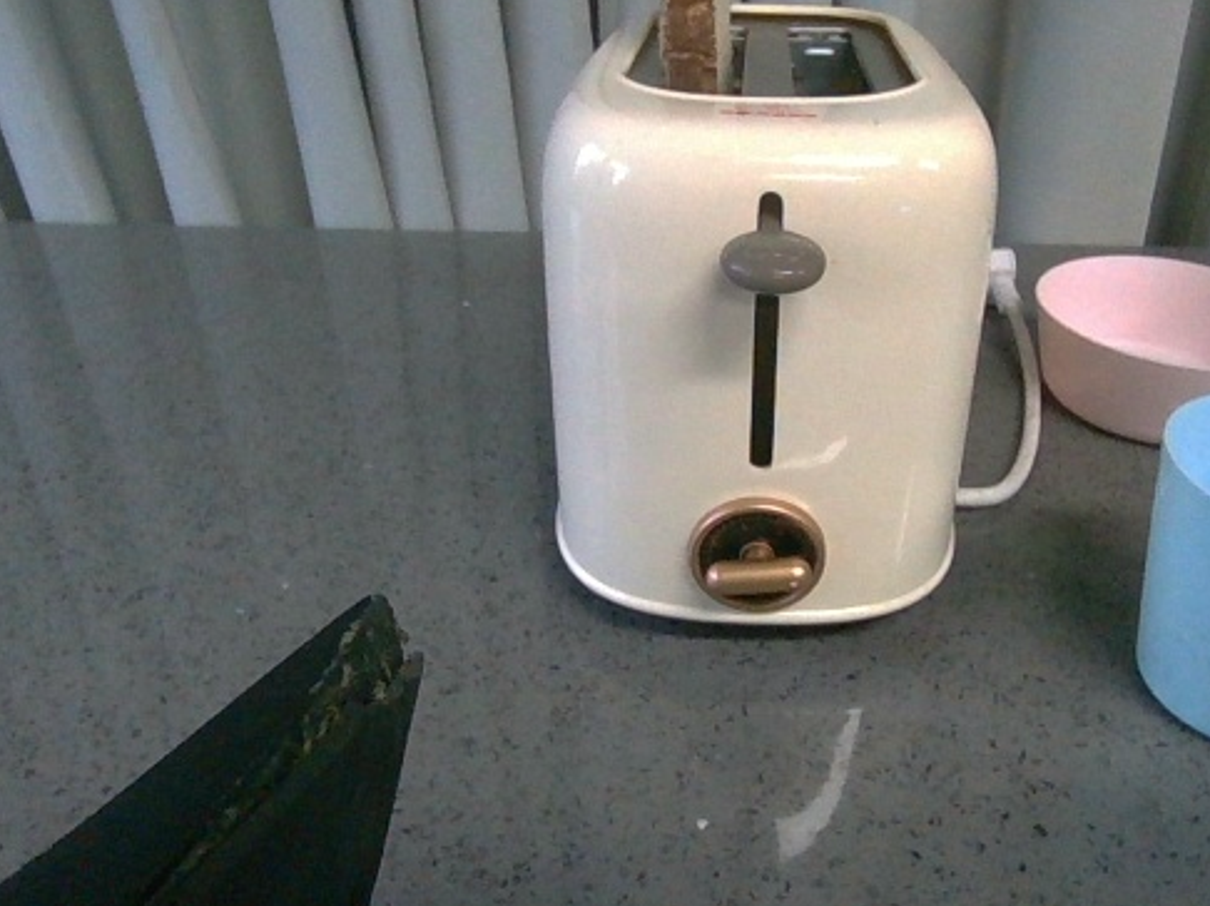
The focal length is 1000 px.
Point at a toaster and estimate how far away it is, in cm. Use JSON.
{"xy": [770, 247], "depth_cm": 22.6}
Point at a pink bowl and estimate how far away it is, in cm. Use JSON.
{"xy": [1101, 359], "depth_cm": 40.1}
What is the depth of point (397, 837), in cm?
25.0
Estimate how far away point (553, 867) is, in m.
0.243
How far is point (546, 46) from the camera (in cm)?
57.3
